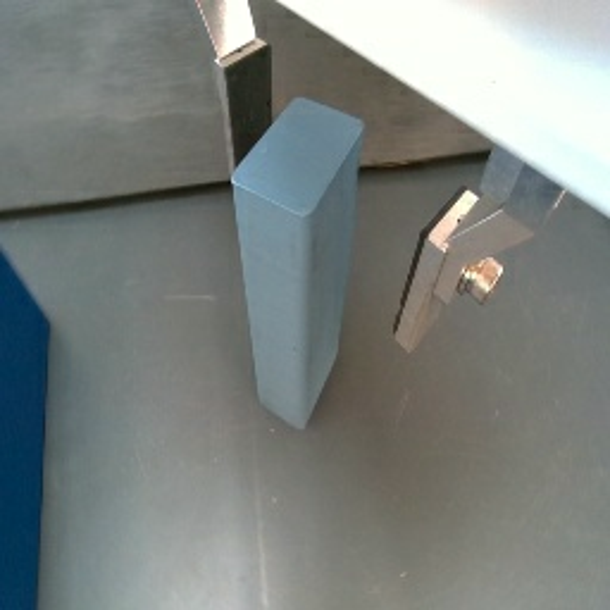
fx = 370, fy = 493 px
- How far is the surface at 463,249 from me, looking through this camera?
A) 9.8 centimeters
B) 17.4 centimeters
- A)
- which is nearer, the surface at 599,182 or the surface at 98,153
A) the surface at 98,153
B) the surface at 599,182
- B)
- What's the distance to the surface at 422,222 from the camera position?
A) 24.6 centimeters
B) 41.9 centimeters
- A)
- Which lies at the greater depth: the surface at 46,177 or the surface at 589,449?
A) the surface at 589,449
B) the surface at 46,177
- B)
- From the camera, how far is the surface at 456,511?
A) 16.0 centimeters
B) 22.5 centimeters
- A)
